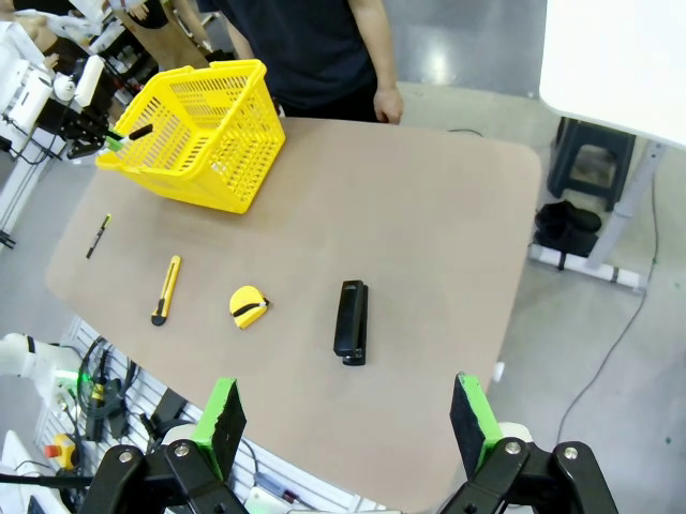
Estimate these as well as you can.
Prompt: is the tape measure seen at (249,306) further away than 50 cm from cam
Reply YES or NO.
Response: YES

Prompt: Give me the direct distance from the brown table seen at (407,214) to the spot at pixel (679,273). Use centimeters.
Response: 139.1 cm

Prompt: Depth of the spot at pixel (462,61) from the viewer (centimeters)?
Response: 193.3 cm

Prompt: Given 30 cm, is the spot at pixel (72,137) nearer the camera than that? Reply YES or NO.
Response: NO

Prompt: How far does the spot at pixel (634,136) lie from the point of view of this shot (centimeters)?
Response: 105.6 cm

